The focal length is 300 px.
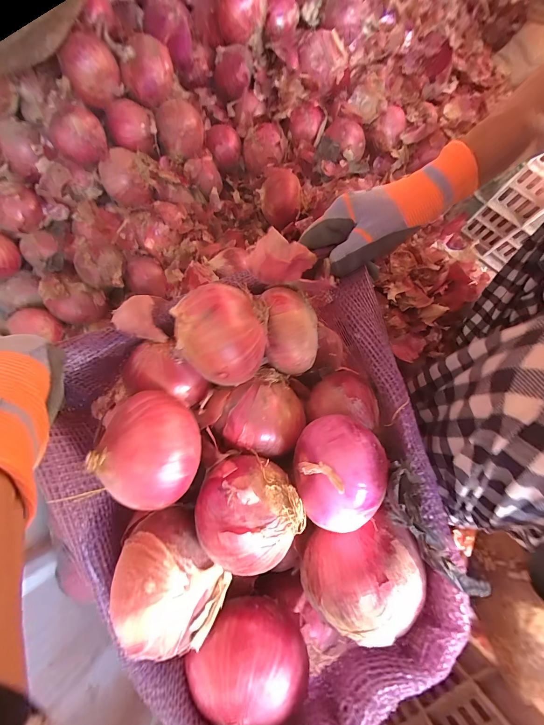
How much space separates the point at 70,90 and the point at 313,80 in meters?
0.377

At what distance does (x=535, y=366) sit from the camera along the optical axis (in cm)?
15.5

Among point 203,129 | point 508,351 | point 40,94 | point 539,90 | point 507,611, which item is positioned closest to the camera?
point 508,351

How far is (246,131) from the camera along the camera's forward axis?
53.8 centimetres

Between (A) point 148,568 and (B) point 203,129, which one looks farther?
(B) point 203,129

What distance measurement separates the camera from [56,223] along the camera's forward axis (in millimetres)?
471

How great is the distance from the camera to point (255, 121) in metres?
0.518

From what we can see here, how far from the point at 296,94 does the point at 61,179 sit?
42.0 cm

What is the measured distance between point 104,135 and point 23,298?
0.284 m

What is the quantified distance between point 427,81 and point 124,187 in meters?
0.594

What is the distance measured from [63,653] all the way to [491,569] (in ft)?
1.644

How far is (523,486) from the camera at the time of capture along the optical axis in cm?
17.6

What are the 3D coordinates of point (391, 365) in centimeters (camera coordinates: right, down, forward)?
(9.6, 0.2, 23.6)

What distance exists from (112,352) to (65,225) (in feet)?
1.241

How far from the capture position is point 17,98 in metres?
0.420

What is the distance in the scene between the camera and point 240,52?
0.491m

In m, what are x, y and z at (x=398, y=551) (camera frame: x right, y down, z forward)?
(0.089, 0.132, 0.207)

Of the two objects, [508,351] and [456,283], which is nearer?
[508,351]

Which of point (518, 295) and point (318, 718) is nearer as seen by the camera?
point (318, 718)

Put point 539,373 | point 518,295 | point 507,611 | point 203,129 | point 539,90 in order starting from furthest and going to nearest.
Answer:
1. point 203,129
2. point 518,295
3. point 507,611
4. point 539,90
5. point 539,373

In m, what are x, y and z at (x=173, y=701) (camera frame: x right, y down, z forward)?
(-0.064, 0.221, 0.193)

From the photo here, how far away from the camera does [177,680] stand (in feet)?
0.654

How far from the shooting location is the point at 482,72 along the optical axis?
1.986 feet
